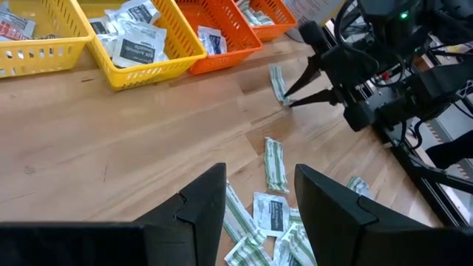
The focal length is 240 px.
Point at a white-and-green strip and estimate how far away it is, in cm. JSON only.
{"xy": [276, 180], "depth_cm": 33.8}
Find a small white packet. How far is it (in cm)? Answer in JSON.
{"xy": [271, 210], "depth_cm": 31.0}
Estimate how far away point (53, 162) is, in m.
0.209
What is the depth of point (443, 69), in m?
0.457
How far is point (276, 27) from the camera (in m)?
0.429
